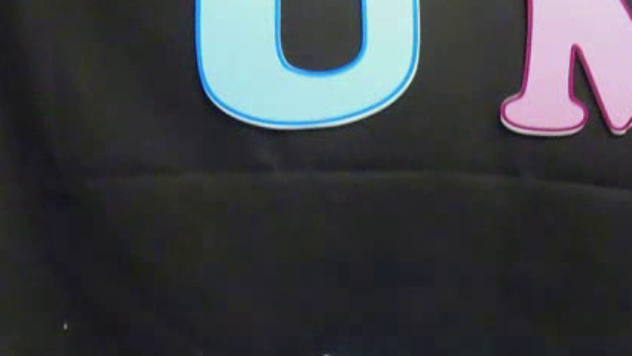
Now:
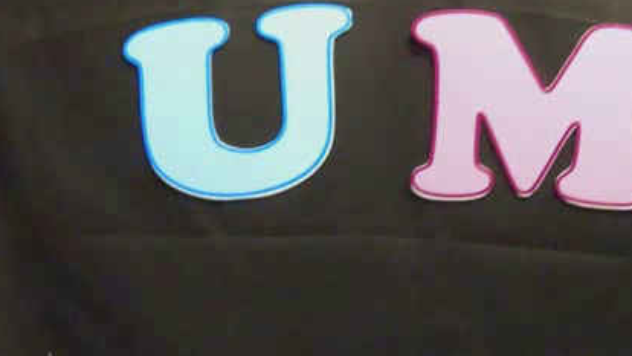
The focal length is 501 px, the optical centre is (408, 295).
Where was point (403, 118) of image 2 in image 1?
[489, 51]
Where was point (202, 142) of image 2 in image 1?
[267, 65]
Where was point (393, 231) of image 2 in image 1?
[476, 168]
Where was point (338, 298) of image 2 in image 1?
[414, 244]
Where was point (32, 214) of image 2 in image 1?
[56, 157]
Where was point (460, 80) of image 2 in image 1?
[554, 11]
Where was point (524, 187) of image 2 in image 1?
[618, 123]
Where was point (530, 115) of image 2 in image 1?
[625, 51]
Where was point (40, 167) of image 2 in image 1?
[69, 102]
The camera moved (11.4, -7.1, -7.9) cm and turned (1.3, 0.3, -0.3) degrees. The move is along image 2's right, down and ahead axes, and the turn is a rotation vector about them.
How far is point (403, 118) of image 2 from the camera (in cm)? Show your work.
In image 1: (489, 51)
Lens distortion: too large to triangulate
Estimated depth ≈ 63.3 cm
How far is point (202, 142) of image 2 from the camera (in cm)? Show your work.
In image 1: (267, 65)
Lens distortion: too large to triangulate
Estimated depth ≈ 64.4 cm
